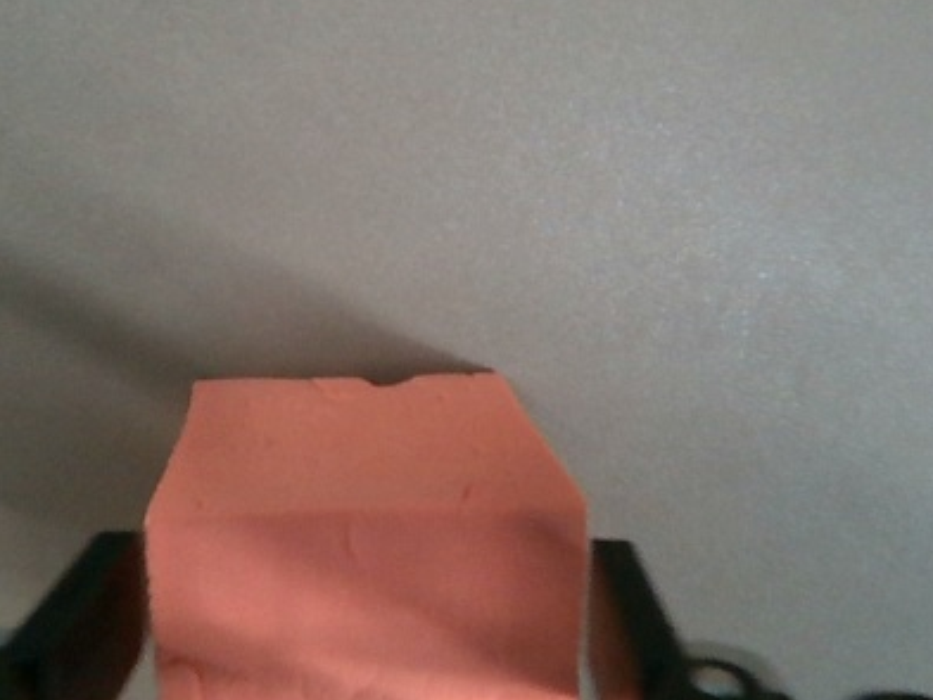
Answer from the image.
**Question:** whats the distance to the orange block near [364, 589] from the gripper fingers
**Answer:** 0.043 meters, roughly.

